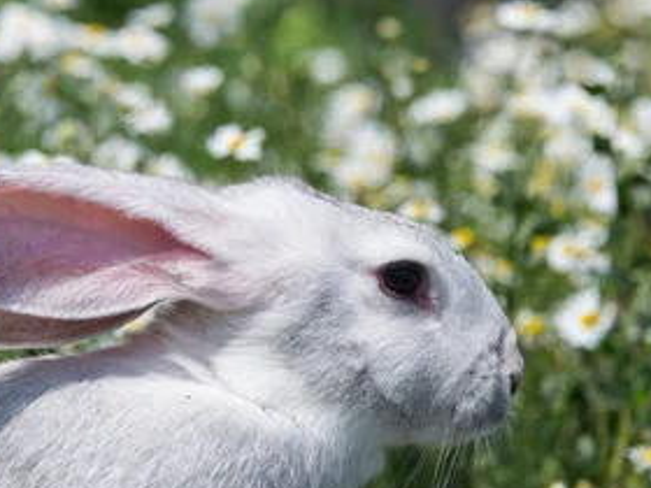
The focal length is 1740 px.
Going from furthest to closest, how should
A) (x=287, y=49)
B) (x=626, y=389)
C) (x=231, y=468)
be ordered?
(x=287, y=49) > (x=626, y=389) > (x=231, y=468)

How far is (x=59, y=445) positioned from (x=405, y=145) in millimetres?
1813

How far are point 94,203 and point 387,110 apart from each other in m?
1.85

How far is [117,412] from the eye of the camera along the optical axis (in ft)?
7.58

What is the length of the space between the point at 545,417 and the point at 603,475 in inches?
9.2

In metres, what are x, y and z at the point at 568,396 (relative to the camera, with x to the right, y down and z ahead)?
(0.44, 0.28, 3.15)

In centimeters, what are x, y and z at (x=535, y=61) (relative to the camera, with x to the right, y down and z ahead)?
(55, -47, 454)

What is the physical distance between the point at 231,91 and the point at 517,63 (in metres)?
1.08

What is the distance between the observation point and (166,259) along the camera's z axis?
245 centimetres

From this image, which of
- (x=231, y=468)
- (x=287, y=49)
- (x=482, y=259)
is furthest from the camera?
(x=287, y=49)

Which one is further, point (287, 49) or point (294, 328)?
point (287, 49)

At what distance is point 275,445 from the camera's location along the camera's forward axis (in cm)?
234

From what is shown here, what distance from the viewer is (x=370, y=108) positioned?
4.59 metres

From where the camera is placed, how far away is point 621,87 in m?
3.33

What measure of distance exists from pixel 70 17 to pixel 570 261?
8.88 feet

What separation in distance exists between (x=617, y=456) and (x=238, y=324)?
2.80 feet

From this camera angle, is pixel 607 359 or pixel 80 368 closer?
pixel 80 368

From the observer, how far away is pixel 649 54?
6.16 metres

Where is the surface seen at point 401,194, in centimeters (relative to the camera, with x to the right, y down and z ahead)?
(17, -11, 396)

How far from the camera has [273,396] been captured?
2.43 metres

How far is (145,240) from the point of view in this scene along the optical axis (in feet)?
8.06

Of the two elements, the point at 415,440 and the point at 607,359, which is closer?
the point at 415,440

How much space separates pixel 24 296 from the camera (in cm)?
236
